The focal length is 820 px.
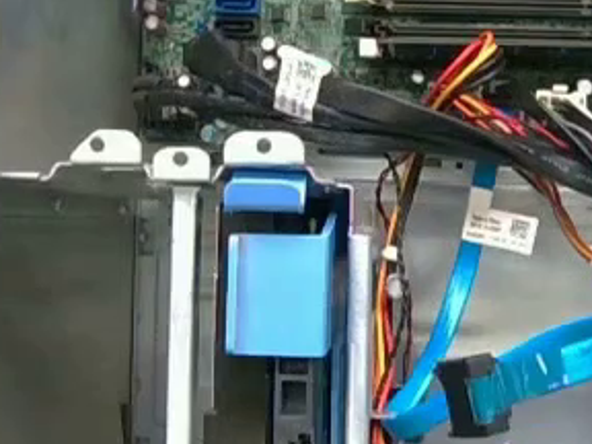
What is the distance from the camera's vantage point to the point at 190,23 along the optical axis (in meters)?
0.33

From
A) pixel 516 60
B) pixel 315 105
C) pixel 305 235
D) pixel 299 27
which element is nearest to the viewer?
pixel 305 235

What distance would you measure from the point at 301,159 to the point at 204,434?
0.212 feet

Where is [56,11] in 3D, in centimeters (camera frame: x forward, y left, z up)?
(24.3, 6.7, 6.0)

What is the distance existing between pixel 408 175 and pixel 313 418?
0.351 feet

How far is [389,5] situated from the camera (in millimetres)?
304

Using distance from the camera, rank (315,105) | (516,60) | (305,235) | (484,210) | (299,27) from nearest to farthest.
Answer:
1. (305,235)
2. (315,105)
3. (484,210)
4. (516,60)
5. (299,27)

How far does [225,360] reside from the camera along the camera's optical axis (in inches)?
7.30

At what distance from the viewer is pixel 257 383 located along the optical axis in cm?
18.5

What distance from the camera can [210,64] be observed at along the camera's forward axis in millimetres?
273

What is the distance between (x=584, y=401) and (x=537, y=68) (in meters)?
0.14

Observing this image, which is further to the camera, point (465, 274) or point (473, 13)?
point (473, 13)

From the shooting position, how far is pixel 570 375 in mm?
198

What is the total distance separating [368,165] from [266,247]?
13.7 cm

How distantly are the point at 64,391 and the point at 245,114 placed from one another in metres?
0.10

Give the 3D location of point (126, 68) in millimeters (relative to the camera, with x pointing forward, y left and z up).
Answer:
(312, 61, 56)

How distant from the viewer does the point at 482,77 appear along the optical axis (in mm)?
248

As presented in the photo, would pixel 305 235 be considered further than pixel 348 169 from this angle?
No

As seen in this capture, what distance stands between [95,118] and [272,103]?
0.206 feet

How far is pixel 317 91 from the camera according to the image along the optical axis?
0.24 metres

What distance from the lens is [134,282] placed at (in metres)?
0.34

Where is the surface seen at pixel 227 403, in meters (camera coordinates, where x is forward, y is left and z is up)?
(0.186, 0.015, -0.040)
